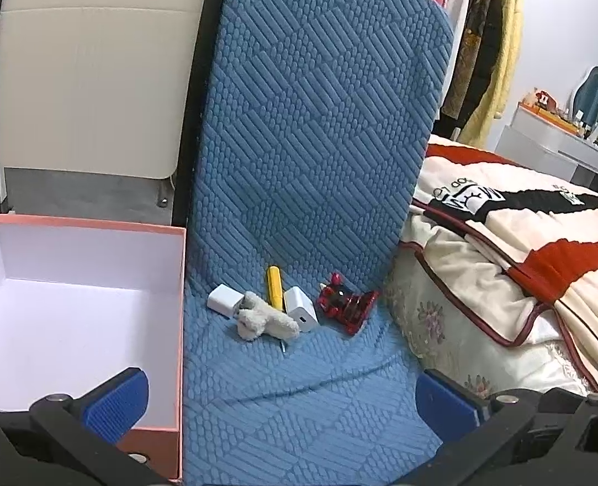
Tell me the distance from the camera to point (x=441, y=118). I need it in centimetres.

171.3cm

What's the z-distance of point (x=581, y=87) from the camera, in centimetres?

228.2cm

Give me the depth of point (x=491, y=450). I need it in centimetres.

6.9cm

the depth at point (x=249, y=379), in centimetres?

52.3cm

